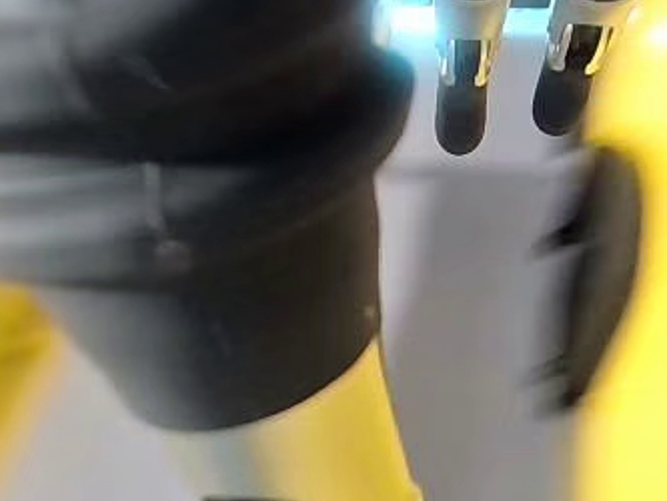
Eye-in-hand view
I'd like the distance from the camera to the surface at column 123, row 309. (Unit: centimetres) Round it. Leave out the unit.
9
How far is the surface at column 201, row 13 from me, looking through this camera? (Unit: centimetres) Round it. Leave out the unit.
7
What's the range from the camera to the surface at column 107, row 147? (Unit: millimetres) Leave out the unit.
73
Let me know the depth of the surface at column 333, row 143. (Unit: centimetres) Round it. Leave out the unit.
7
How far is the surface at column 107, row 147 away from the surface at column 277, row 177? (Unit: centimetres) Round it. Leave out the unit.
2
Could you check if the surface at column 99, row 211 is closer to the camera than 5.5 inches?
yep
